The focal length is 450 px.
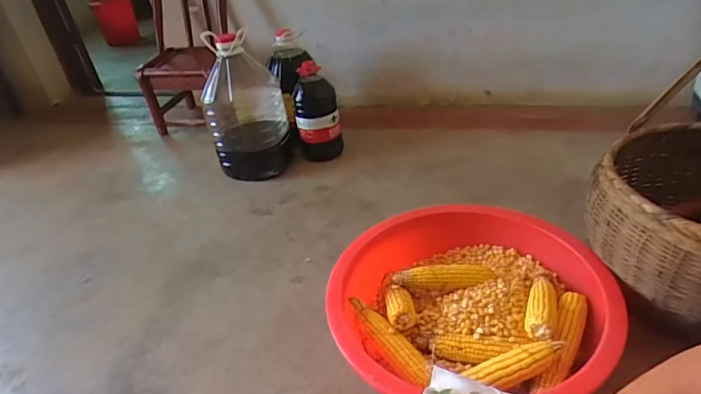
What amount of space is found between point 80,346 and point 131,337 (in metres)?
0.121

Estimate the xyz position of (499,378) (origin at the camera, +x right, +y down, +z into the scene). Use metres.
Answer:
(0.239, 0.292, 0.722)

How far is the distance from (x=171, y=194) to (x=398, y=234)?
2.902ft

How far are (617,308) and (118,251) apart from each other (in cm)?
125.4

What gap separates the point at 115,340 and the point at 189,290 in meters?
0.189

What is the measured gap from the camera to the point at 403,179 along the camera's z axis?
4.856ft

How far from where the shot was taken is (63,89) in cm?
243.6

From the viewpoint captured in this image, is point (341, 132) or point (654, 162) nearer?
point (654, 162)

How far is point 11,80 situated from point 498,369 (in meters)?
2.608

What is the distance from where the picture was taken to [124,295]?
1.145 m

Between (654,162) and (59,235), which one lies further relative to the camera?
(59,235)

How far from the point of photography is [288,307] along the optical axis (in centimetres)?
105.5

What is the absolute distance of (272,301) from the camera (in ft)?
3.524

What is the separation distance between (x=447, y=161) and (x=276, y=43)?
2.303ft

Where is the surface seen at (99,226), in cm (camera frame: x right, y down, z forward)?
(-77.4, 9.2, 138.5)

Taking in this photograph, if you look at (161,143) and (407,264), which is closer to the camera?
(407,264)

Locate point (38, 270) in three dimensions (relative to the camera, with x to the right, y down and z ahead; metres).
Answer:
(-0.850, 0.200, 1.228)

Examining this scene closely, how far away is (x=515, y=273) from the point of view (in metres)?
0.953

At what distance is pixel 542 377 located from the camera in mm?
723

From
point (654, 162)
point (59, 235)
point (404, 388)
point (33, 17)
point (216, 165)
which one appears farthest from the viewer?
point (33, 17)

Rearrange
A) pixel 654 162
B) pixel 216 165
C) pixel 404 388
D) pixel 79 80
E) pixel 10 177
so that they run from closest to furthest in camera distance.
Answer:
pixel 404 388 < pixel 654 162 < pixel 216 165 < pixel 10 177 < pixel 79 80

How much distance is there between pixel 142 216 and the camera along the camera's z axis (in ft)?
4.715

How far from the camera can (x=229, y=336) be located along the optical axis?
39.17 inches
